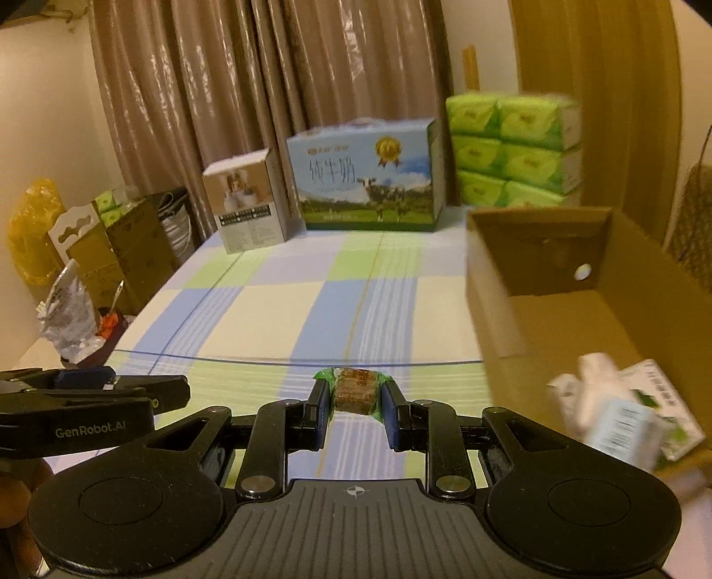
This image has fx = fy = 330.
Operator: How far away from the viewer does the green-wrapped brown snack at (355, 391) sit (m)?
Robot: about 0.135 m
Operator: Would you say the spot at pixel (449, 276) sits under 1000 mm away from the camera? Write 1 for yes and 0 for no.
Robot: 1
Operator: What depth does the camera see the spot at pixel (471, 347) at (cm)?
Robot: about 37.5 cm
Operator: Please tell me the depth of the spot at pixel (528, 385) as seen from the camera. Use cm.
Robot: about 18.5 cm
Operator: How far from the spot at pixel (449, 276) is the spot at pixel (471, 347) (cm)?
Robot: about 15.1 cm
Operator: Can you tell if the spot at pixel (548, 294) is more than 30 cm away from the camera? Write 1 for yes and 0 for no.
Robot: 1
